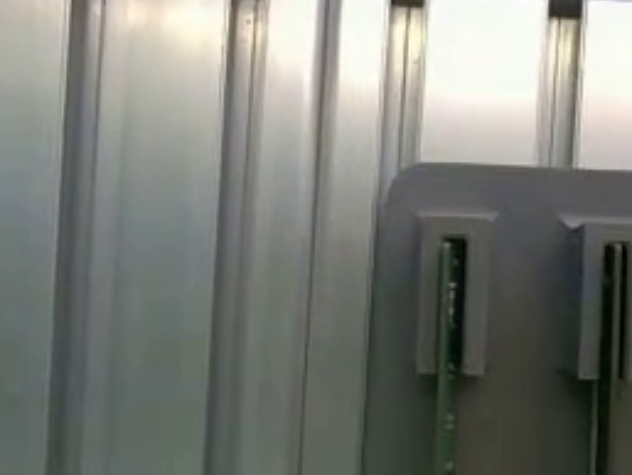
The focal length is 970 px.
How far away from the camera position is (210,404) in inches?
9.72

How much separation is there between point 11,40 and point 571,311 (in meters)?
0.154

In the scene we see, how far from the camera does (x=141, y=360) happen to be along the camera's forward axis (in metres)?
0.249

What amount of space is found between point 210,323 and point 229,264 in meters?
0.016

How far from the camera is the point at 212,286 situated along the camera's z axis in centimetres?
24.8

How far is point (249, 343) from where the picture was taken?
247 mm

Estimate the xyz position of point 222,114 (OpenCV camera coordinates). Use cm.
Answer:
(-2.2, -3.0, 25.1)

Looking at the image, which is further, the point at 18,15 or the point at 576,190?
the point at 18,15

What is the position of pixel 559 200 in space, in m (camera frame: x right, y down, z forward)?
(0.060, -0.009, 0.234)

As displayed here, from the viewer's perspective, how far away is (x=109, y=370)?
250 millimetres

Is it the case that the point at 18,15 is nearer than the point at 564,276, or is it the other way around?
the point at 564,276

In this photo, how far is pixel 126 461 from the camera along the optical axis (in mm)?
248

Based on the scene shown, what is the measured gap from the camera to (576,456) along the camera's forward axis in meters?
0.228

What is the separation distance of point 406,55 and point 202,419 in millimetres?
106

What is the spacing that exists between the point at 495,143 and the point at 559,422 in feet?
0.233

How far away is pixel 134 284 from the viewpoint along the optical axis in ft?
0.822

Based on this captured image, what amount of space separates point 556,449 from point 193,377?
9.2 centimetres

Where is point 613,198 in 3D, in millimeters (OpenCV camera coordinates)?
(73, -10, 232)

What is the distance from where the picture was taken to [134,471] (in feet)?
0.812

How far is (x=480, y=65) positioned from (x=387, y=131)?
0.094ft
